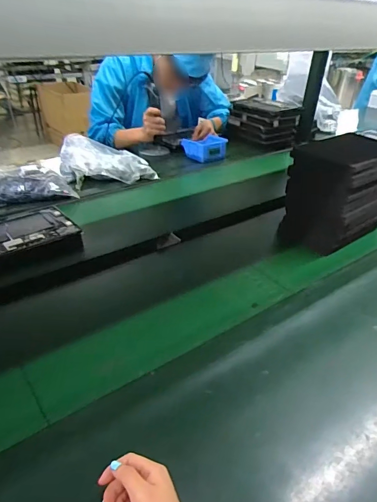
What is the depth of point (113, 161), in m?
1.082
